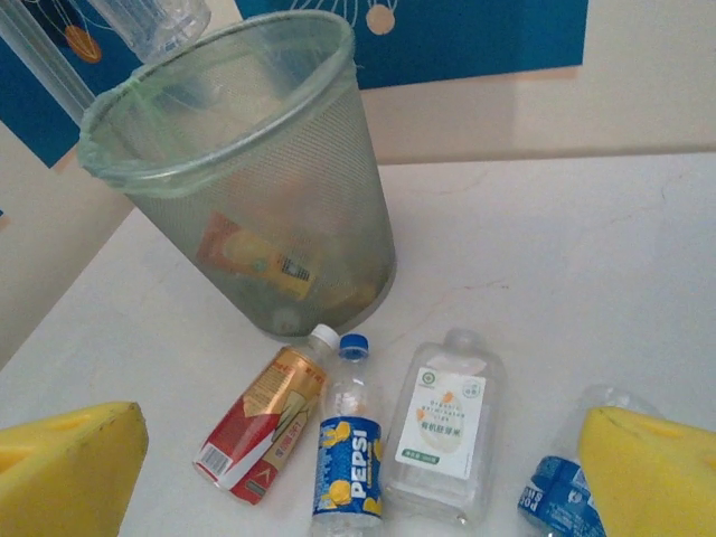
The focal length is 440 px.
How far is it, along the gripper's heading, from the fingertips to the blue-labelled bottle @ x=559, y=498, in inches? about 5 inches
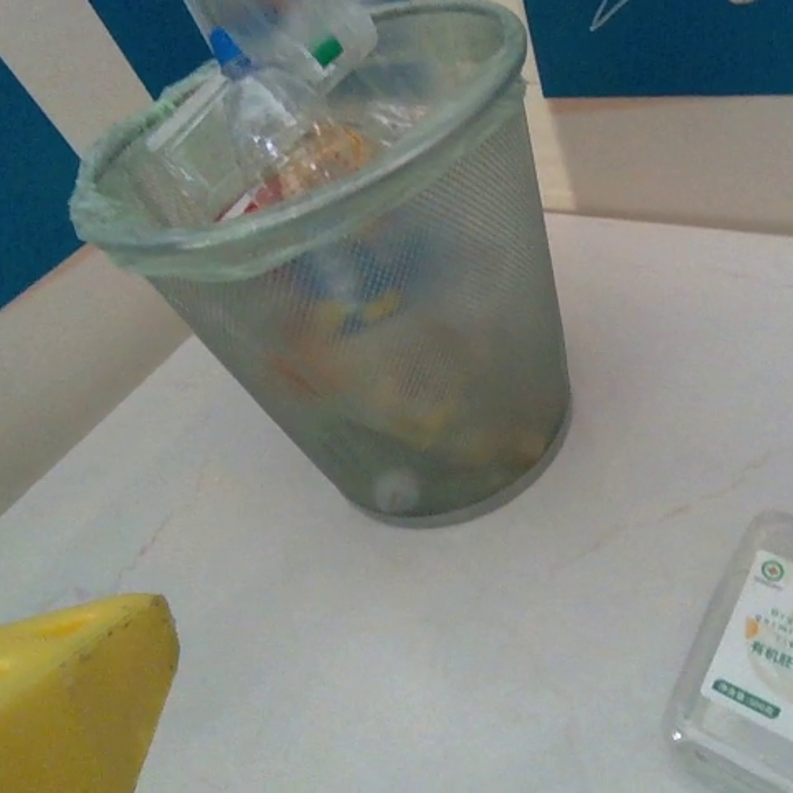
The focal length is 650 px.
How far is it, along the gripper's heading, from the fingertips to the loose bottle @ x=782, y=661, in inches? about 6 inches
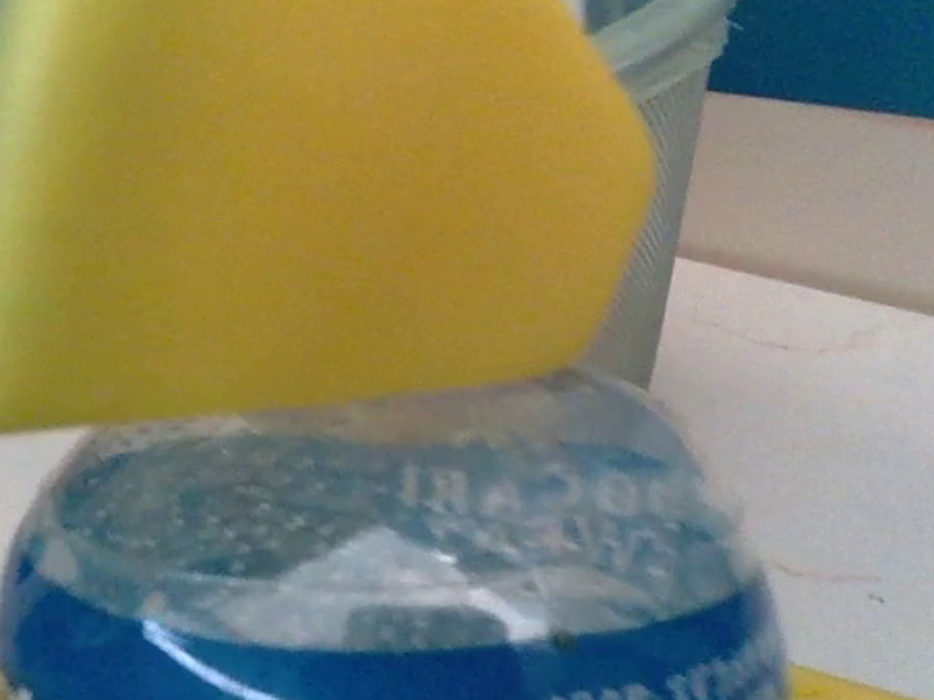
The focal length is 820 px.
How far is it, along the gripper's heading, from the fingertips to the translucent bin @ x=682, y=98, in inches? about 9 inches
